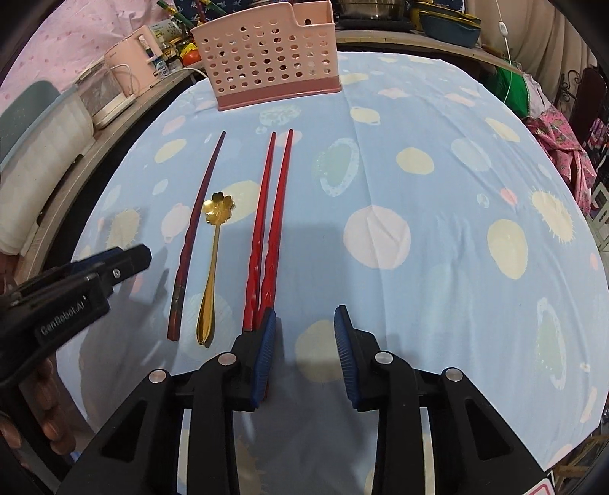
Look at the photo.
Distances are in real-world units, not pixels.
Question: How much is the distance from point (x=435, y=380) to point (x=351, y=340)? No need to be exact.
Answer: That's roughly 4 centimetres.

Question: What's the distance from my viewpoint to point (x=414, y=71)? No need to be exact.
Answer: 30 centimetres, roughly.

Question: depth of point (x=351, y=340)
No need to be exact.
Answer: About 9 centimetres from the camera.

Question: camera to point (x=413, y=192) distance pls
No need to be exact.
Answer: That's 16 centimetres.

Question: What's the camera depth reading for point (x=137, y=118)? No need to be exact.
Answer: The depth is 36 centimetres.

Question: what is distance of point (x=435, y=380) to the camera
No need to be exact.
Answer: Depth: 7 centimetres.

